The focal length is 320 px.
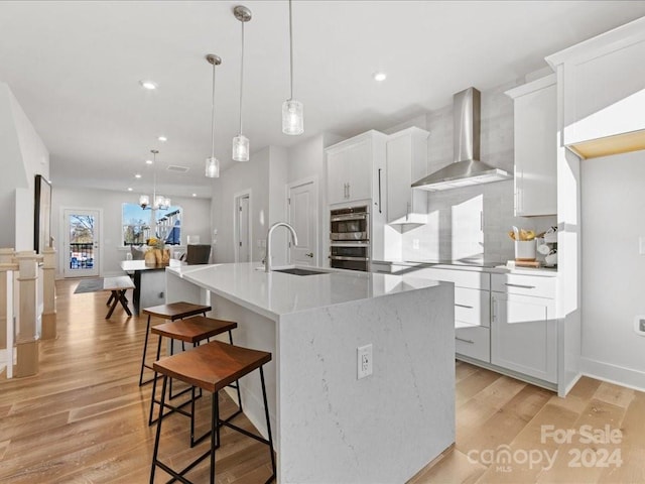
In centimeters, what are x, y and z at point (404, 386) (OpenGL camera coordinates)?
(37, -66, -148)

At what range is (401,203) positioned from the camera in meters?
3.80

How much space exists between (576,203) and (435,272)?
1227 mm

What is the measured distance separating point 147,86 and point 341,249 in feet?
9.13

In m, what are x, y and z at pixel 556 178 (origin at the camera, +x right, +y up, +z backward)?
(1.84, 0.50, -2.55)

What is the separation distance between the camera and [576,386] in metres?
2.45

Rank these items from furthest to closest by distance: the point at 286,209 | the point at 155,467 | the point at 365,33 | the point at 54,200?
1. the point at 54,200
2. the point at 286,209
3. the point at 365,33
4. the point at 155,467

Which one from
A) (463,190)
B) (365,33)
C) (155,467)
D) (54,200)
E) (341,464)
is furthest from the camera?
(54,200)

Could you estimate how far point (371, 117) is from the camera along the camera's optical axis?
13.4 feet

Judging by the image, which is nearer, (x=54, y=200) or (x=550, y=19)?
(x=550, y=19)

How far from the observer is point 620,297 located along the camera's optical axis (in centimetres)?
252

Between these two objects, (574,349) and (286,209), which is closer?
(574,349)

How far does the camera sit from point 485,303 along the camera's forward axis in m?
2.75

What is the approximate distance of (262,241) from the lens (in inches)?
219

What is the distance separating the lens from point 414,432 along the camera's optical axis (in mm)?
1539

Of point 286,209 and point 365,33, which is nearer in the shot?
point 365,33

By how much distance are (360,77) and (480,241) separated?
2.04 m

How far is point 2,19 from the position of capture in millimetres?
2287

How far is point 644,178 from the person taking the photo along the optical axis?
94.5 inches

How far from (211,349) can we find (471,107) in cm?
327

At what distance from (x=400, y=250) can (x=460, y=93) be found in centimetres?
189

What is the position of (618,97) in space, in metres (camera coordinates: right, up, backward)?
(1.94, 0.95, -2.13)

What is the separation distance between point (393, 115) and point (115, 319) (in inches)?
182
